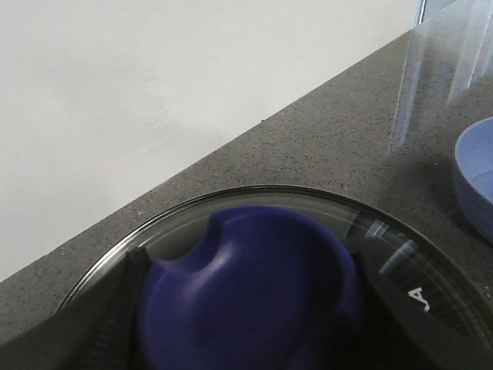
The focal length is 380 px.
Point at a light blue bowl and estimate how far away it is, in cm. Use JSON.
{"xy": [473, 169], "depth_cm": 36.0}
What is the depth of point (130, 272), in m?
0.10
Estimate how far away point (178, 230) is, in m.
0.18
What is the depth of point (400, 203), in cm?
37.3
